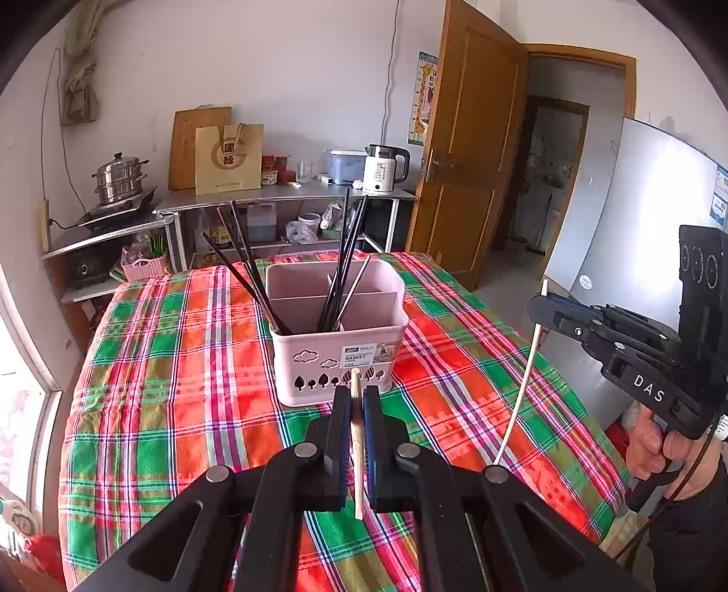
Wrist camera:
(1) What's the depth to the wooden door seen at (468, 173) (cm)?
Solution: Close to 145.4 centimetres.
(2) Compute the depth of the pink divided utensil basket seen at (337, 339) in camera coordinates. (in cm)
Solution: About 28.1 centimetres.
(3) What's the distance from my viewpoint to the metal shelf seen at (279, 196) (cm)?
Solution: Roughly 111.4 centimetres from the viewpoint.
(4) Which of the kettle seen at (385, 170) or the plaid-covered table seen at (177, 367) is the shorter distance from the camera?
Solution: The nearer one is the plaid-covered table.
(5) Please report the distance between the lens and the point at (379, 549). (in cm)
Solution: About 18.2 centimetres from the camera.
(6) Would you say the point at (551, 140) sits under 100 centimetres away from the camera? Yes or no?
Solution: No.
